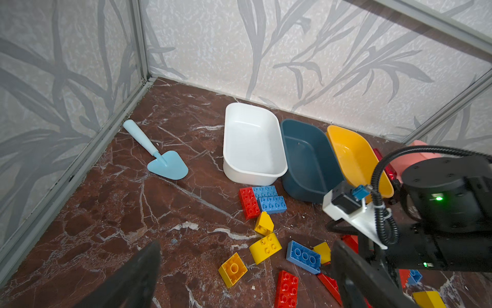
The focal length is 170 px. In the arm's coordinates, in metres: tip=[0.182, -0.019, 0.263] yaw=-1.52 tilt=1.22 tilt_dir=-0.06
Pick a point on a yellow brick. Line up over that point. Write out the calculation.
Yellow brick: at (232, 269)
Spot straight below the gripper: (199, 299)
Gap right in the image ≈ 0.047 m
Gap up in the image ≈ 0.036 m
Image right, in the arm's axes = (cos(yaw), sin(yaw)) = (cos(-1.52), sin(-1.52)) = (0.051, -0.999)
Image up, in the arm's axes = (-sin(yaw), cos(yaw)) = (0.999, 0.051)
Move = gap right · image right + gap up · image up = 0.047 · (0.051, -0.999) + 0.036 · (0.999, 0.051) = (0.038, -0.045) m
New position = tip + move = (0.182, -0.019) + (0.038, -0.045) = (0.220, -0.064) m
Distance to move = √(0.038² + (-0.045)²) = 0.059 m
Lined up already (within 0.02 m)? 0.059 ≥ 0.02, so no
